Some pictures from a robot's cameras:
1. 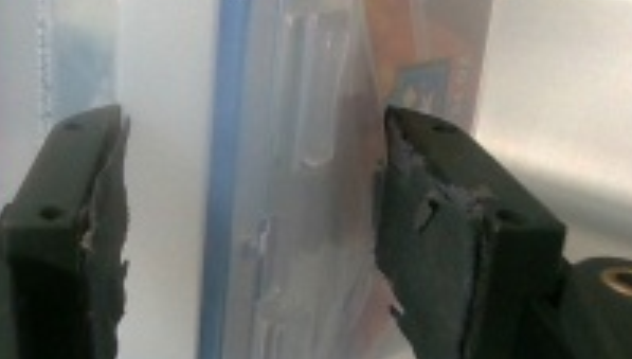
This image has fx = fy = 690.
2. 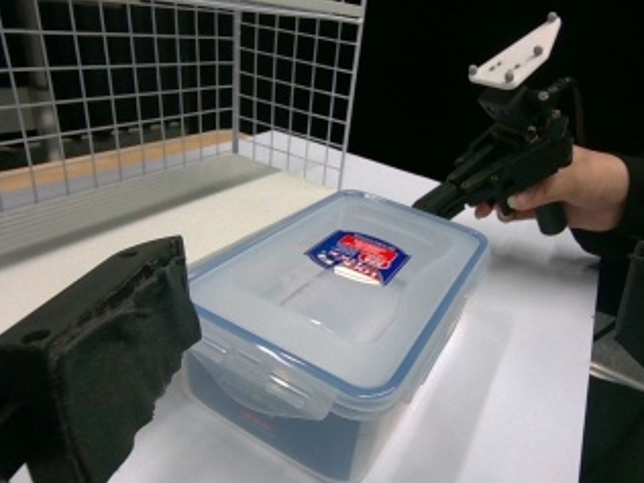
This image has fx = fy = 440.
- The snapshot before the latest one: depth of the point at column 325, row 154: 0.098 metres
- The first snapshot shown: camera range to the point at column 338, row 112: 0.099 metres
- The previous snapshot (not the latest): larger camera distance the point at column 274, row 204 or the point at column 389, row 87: the point at column 389, row 87
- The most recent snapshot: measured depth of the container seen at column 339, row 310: 0.215 metres
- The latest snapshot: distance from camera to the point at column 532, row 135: 0.319 metres
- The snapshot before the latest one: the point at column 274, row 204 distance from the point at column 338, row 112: 0.016 metres
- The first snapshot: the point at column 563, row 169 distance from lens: 0.381 metres
